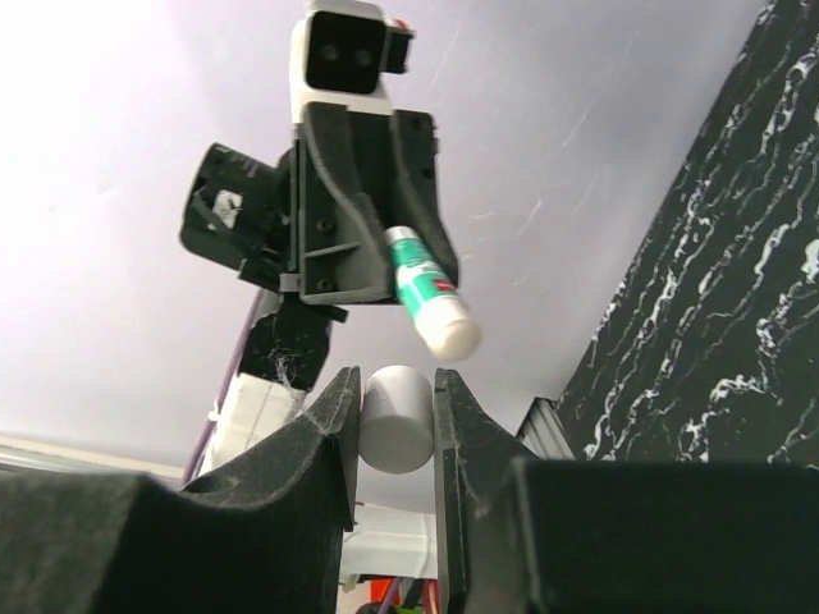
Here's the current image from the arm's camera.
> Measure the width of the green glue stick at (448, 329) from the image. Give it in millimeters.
Close to 18 millimeters.
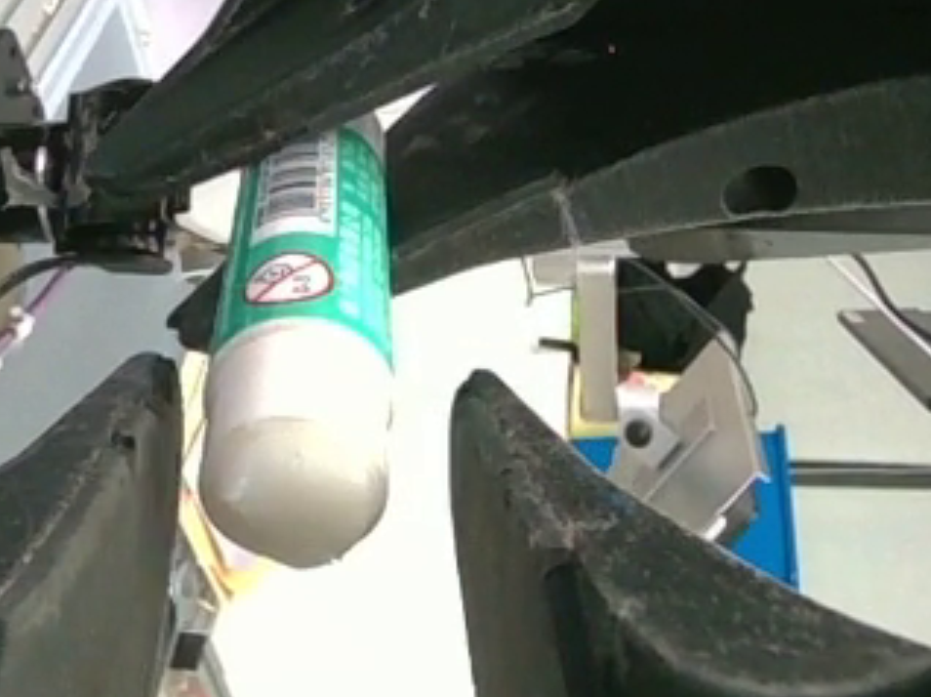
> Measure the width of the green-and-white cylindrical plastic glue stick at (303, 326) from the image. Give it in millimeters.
Close to 18 millimeters.
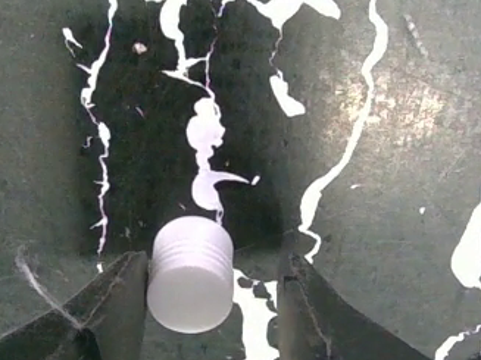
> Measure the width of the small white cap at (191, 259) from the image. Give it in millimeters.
Close to 18 millimeters.
